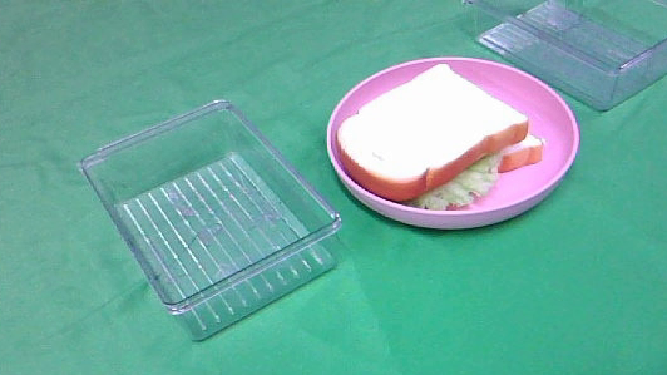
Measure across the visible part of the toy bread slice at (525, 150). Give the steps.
Actual size ≈ 3.9 cm
Endpoints: (502, 157), (544, 145)
Size in the image = √((544 − 502)² + (157 − 145)²) = 44 px
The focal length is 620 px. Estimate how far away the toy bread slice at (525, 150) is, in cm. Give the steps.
Depth = focal length × actual size ÷ size in the image = 620 × 3.9 ÷ 44 = 55.0 cm
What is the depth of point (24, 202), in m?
0.537
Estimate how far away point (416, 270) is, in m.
0.465
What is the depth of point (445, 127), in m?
0.490
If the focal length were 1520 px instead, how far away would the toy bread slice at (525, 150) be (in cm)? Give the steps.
Depth = focal length × actual size ÷ size in the image = 1520 × 3.9 ÷ 44 = 134.7 cm
